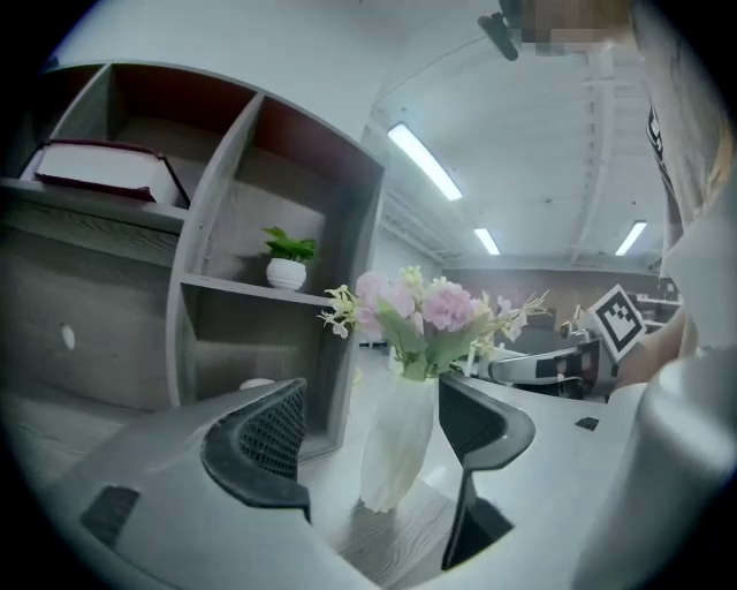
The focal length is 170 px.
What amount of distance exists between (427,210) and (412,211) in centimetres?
29.0

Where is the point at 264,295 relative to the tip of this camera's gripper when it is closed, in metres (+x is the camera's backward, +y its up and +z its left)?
(-0.083, 0.052, 0.140)

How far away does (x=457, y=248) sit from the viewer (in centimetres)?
423.2

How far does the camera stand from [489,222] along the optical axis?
2.79m

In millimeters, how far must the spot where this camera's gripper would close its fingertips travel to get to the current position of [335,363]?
228

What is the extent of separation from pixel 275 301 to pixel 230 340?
113 mm

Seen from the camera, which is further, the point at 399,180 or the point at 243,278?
the point at 399,180

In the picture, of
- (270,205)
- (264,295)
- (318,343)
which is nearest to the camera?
(264,295)

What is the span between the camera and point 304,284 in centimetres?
34.8

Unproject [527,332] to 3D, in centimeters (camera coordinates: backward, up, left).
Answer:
(-146.2, -40.4, -164.4)

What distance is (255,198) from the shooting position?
269 mm

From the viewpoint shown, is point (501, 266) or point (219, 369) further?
point (501, 266)

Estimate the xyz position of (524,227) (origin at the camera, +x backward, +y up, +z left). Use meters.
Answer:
(-2.523, 1.247, -2.835)

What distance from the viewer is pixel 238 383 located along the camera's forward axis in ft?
0.88

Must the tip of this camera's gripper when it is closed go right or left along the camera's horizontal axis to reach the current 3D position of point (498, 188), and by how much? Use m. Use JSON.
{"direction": "right", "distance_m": 1.767}

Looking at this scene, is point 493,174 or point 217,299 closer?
point 217,299

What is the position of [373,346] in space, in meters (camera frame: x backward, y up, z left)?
(-4.068, -1.247, -0.029)

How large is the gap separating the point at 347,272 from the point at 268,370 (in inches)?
10.12

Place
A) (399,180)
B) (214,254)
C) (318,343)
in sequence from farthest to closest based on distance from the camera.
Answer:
(399,180)
(318,343)
(214,254)

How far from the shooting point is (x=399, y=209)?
10.165 feet

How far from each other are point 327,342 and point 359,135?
0.58m

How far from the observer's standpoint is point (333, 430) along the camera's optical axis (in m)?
0.29

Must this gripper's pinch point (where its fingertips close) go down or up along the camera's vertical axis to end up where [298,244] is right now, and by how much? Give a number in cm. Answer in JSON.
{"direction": "up", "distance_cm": 12.9}

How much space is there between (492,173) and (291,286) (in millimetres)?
2715

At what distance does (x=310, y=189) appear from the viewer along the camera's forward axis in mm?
338

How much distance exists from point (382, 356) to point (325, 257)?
3321 mm

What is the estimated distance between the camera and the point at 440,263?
16.599 feet
